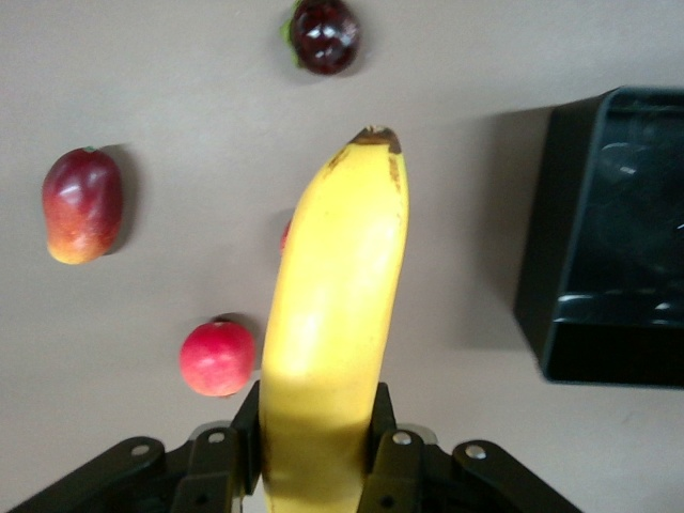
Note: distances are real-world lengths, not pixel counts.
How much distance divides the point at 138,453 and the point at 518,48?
409 mm

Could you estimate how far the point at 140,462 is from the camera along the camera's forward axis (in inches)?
4.08

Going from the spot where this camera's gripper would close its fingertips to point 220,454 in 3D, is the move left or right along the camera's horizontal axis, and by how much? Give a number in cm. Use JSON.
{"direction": "left", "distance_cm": 2.2}

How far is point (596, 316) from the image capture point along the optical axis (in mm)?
451

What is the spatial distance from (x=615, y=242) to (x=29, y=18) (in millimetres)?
598

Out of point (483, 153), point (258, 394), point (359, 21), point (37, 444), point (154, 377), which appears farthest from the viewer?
point (37, 444)

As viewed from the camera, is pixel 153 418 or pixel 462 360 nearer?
pixel 462 360

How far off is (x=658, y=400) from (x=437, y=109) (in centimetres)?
42.8

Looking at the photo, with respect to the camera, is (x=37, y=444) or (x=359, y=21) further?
(x=37, y=444)

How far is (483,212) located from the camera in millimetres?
417

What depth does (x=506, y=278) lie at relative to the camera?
1.443 ft

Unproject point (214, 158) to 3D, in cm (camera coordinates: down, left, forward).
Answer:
(-10.1, 13.0, 40.9)

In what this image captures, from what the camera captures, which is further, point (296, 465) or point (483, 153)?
point (483, 153)

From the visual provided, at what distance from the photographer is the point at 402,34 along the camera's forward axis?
1.198 ft

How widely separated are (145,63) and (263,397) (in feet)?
1.240

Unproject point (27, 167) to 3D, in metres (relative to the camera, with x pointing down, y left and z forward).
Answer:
(-0.096, 0.326, 0.420)

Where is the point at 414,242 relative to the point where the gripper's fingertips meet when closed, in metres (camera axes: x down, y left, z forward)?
(-0.082, -0.082, 0.266)

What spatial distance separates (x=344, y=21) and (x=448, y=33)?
101 millimetres

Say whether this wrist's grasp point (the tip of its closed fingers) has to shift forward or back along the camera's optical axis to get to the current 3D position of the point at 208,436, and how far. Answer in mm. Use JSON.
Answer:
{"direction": "back", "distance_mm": 47}

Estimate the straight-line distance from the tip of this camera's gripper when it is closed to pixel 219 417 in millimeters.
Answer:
407

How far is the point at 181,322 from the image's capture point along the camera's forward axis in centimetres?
47.4

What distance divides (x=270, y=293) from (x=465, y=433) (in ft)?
0.970

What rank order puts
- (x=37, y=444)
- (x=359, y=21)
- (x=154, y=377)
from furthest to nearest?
1. (x=37, y=444)
2. (x=154, y=377)
3. (x=359, y=21)

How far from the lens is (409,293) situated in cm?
45.0

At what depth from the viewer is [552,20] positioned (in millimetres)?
356

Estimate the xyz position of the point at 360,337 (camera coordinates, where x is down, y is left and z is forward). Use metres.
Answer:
(0.021, -0.004, 0.114)

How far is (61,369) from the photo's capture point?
0.503 meters
